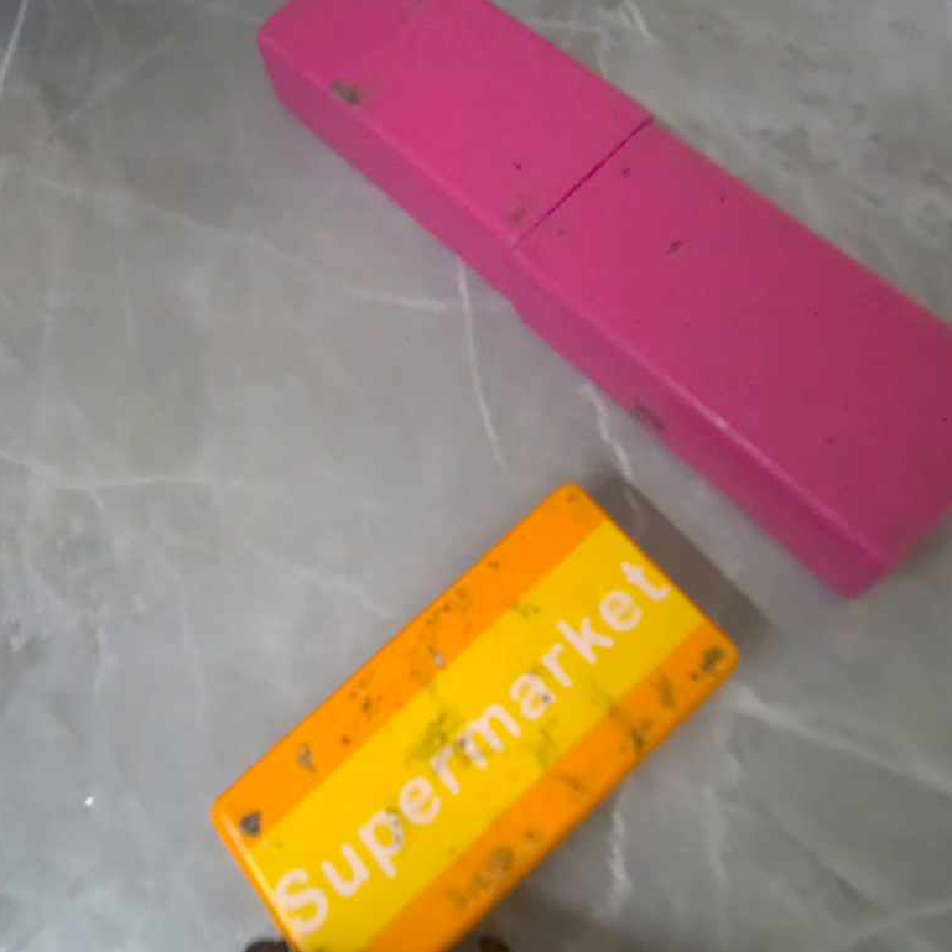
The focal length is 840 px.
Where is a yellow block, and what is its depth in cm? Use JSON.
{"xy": [411, 801], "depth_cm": 9.3}
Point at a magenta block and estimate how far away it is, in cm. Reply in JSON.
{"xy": [823, 399], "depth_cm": 10.1}
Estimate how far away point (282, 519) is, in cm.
12.3
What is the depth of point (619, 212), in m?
0.114
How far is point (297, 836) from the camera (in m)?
0.094
